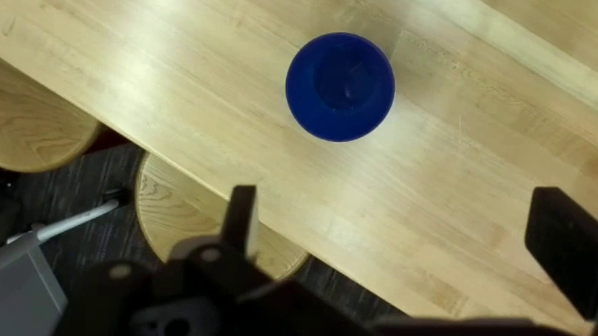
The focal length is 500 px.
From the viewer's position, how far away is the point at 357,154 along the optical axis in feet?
1.567

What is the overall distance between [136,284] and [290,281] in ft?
0.105

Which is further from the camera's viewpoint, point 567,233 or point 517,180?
point 517,180

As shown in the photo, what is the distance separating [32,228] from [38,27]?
1285mm

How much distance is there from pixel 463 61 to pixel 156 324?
40.1cm

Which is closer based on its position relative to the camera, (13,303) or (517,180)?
(517,180)

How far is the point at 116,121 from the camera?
19.72 inches

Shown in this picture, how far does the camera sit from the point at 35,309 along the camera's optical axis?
140.4 cm

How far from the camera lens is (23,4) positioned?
19.30 inches

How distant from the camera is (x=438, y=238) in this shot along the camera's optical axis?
486 mm

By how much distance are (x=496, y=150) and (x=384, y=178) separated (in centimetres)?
10.6

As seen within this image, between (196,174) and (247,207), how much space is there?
0.372 meters

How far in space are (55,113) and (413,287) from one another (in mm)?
679

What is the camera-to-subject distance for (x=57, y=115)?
86.0 centimetres

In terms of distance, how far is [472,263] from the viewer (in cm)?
48.7

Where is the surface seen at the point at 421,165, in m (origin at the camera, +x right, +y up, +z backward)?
(0.116, 0.003, -0.472)

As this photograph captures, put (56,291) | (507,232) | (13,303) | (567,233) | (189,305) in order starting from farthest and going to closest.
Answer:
(56,291)
(13,303)
(507,232)
(567,233)
(189,305)

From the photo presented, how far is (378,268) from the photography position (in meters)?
0.500

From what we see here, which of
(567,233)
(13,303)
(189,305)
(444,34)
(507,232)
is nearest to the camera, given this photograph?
(189,305)

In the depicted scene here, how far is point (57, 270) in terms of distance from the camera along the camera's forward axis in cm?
160.1

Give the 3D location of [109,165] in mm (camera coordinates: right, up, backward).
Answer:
(-568, 9, -1498)

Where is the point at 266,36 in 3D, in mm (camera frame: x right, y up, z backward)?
(-31, 125, -464)

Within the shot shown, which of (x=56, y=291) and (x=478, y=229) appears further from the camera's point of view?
(x=56, y=291)
